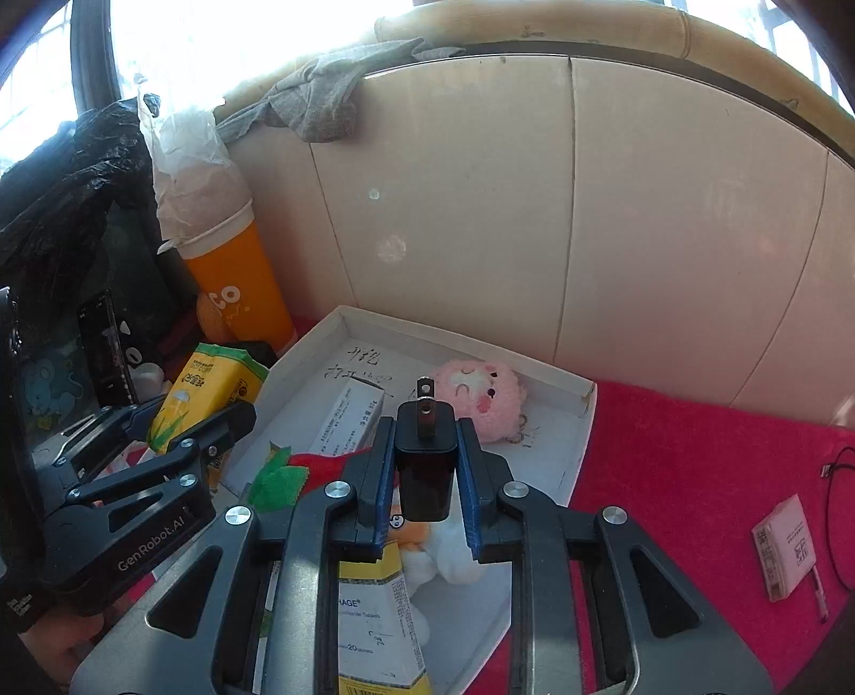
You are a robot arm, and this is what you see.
(1) Would taping a card over the left half of the image leave the tray seen at (585, 415) mostly uncovered?
Solution: yes
(2) Which side of centre would the red cloth seen at (684, 471) appear on in a copy of this photo wrongly mirrored left-to-right once, right or left?
Solution: left
(3) Hit the tray seen at (585, 415) sideways toward the farthest side edge of the frame. Which way is that, right or left?
Solution: left
